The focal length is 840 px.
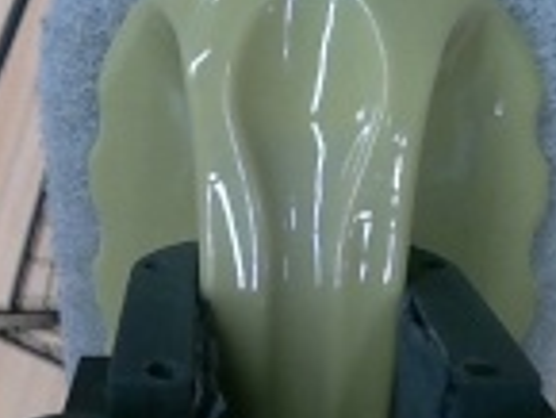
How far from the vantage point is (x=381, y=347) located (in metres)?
0.091

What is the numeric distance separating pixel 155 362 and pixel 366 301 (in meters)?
0.025

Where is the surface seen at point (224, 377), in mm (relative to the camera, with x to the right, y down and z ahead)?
(-6, 19, 91)

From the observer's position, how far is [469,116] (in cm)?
11.2

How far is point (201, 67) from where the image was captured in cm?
9.1

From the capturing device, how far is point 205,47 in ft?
0.300

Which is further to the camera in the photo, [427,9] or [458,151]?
[458,151]

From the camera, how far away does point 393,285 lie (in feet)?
0.297

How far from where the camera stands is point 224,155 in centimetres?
9.1

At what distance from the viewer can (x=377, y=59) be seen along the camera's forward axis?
0.294 ft

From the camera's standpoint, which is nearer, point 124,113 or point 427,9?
point 427,9

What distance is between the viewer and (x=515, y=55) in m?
0.108

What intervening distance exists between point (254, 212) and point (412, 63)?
2.3cm

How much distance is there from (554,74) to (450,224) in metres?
0.024

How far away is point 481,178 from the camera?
117 mm

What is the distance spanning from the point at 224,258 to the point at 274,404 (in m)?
0.017

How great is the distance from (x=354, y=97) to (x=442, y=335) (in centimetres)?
2.6

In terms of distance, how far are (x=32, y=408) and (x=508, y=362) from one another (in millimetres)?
298

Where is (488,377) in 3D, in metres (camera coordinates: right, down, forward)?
(0.019, 0.016, 0.078)

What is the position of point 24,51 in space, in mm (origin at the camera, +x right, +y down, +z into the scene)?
(-111, -69, 361)
